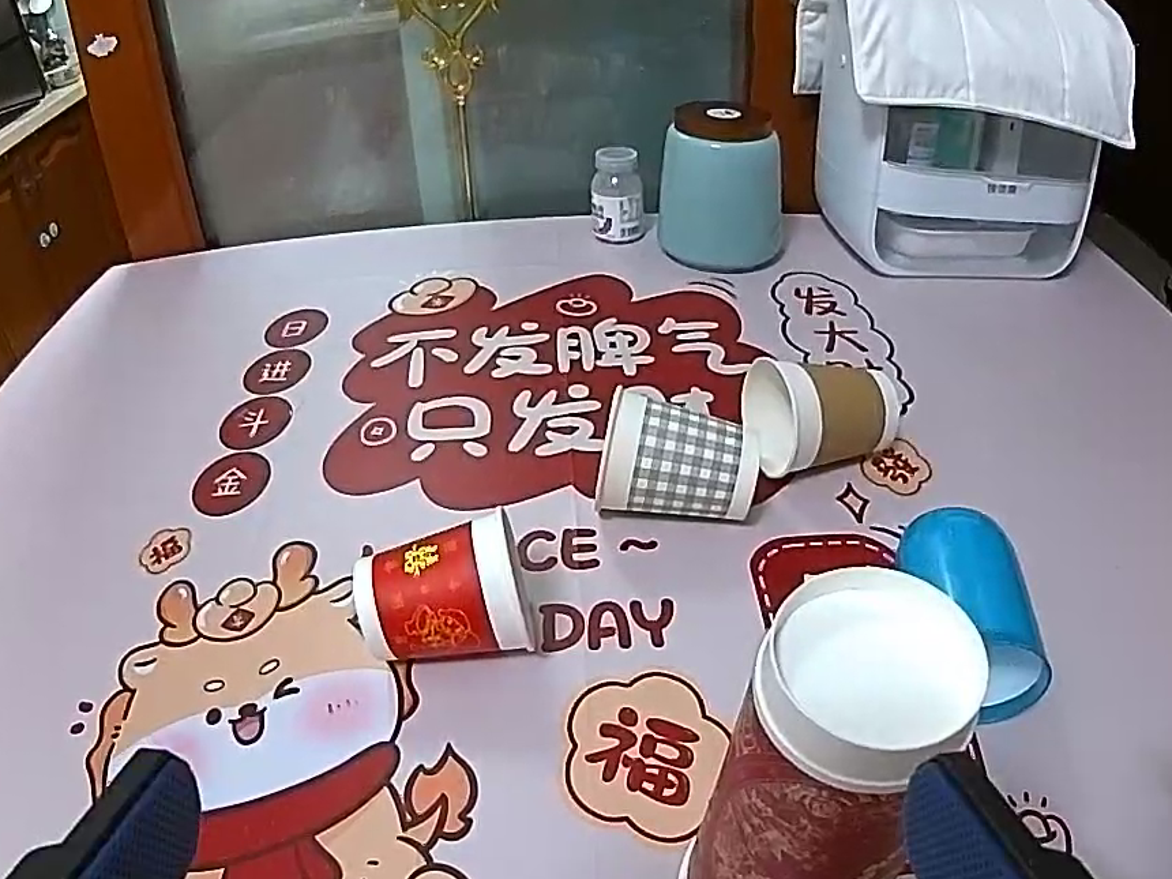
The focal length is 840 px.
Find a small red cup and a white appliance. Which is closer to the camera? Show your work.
Small red cup: at (428, 597), depth ≈ 39.0 cm
White appliance: at (973, 86), depth ≈ 54.7 cm
Comparison: 39.0 < 54.7
Closer: small red cup
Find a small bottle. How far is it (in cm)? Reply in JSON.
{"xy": [618, 191], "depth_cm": 73.9}
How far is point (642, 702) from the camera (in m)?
0.402
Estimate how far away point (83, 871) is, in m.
0.078
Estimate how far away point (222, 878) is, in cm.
33.9
